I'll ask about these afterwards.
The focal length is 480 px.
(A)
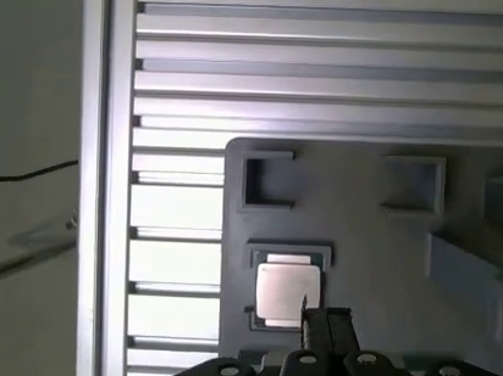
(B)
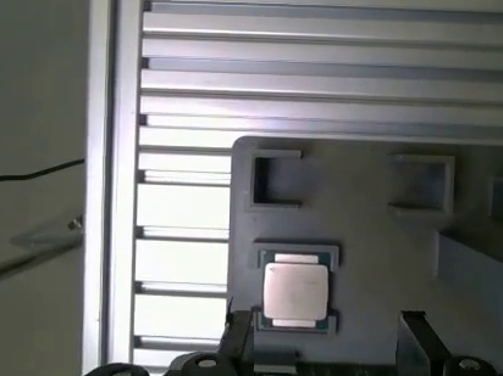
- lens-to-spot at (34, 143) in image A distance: 122.8 cm
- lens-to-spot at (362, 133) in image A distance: 33.2 cm
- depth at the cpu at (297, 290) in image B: 31.8 cm
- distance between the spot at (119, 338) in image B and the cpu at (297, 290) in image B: 13.5 cm
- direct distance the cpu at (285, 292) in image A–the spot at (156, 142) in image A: 13.8 cm
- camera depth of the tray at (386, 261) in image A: 32.8 cm
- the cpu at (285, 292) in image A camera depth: 32.0 cm
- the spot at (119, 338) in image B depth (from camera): 35.3 cm
